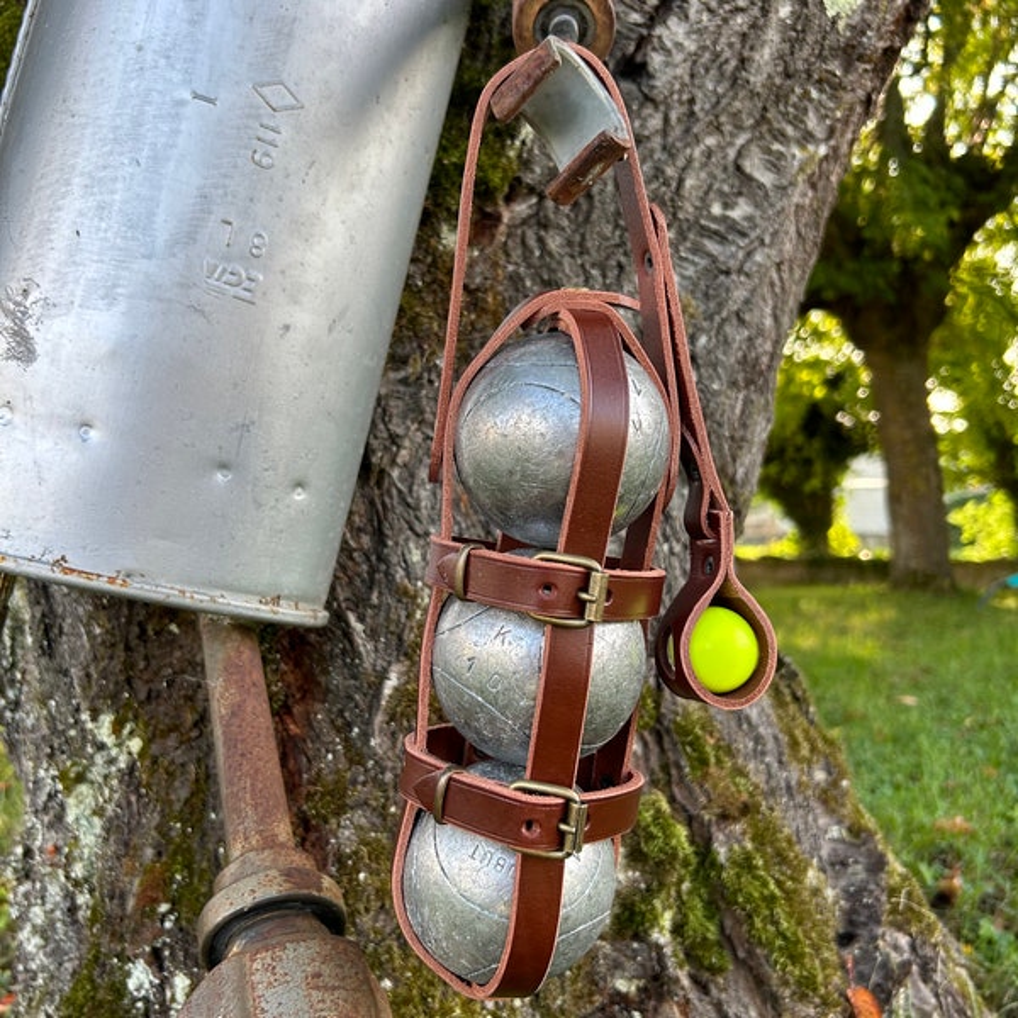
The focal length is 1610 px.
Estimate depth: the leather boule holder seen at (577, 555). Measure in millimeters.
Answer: 549
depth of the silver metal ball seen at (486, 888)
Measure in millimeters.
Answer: 557
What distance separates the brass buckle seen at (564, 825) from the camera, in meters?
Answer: 0.55
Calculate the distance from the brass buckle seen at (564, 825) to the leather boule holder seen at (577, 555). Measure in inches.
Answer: 4
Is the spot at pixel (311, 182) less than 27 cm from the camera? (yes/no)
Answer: No
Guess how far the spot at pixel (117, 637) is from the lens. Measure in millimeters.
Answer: 797
